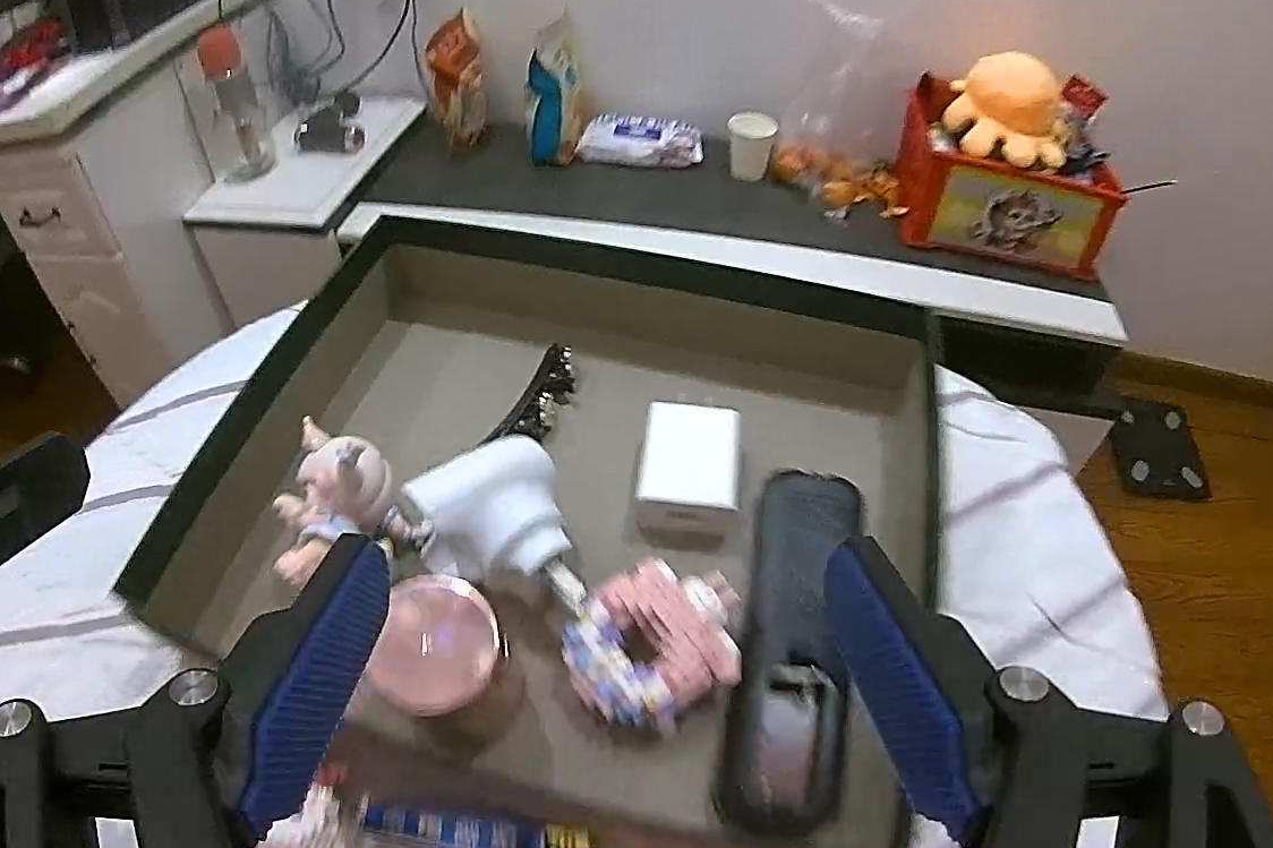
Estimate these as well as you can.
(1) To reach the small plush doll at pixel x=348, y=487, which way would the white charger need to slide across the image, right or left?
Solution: left
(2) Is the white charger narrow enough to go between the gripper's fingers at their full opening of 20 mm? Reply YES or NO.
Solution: NO
